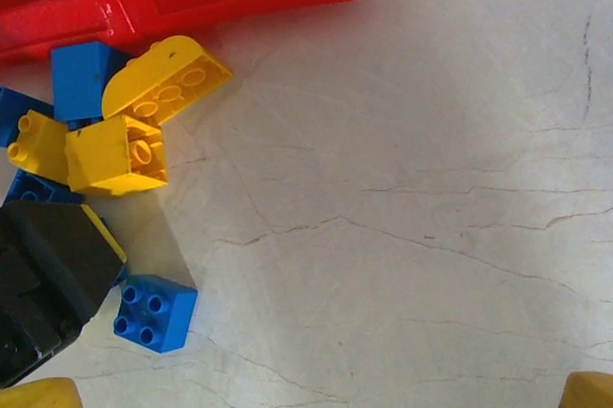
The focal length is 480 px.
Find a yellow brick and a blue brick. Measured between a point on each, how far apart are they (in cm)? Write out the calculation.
Yellow brick: pixel (36, 152), depth ≈ 25.8 cm
Blue brick: pixel (158, 305), depth ≈ 23.7 cm
Gap across the image ≈ 10.7 cm
Depth gap = 25.8 − 23.7 = 2.1 cm
Straight-line distance = √(gap across the image² + depth gap²) = √(10.7² + 2.1²) = 10.9 cm
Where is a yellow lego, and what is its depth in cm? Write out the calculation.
Position in the image: (177, 72)
Opposite edges: (141, 55), (179, 112)
Size in pixels = √((179 − 141)² + (112 − 55)²) = 69 px
True size ≈ 3.7 cm
Depth = focal length × true size ÷ size in pixels = 480 × 3.7 ÷ 69 = 25.7 cm
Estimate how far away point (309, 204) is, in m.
0.24
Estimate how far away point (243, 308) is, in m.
0.24
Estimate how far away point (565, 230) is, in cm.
19.9
